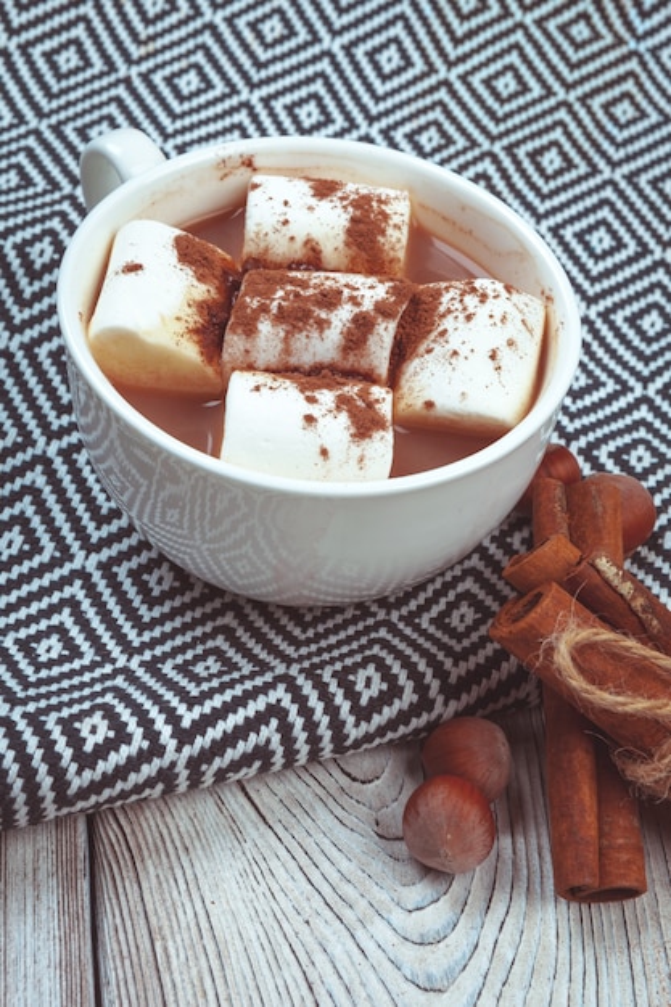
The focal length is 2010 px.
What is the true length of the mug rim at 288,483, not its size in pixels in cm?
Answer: approx. 10.1 cm
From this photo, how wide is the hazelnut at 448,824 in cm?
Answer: approx. 1.8 cm
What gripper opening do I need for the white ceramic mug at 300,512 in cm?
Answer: approx. 10.7 cm
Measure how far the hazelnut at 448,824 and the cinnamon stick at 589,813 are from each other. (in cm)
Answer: approx. 2.8 cm
